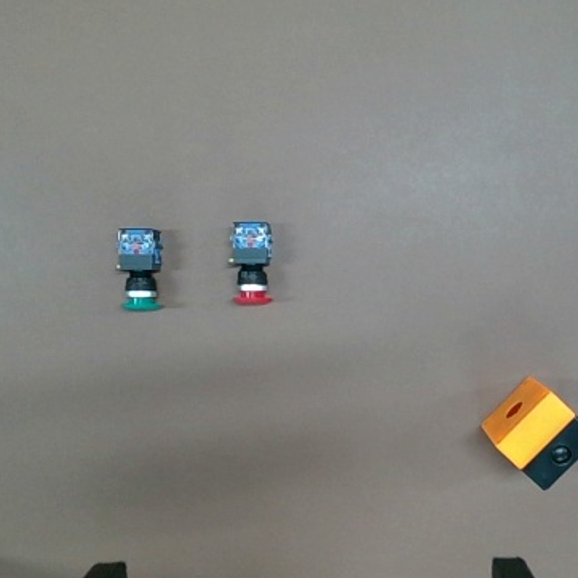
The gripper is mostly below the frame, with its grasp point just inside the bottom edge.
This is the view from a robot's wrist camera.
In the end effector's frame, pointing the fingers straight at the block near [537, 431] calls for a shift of 18.4 cm right and 6.5 cm down.
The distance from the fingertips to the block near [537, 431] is 43.9 cm.
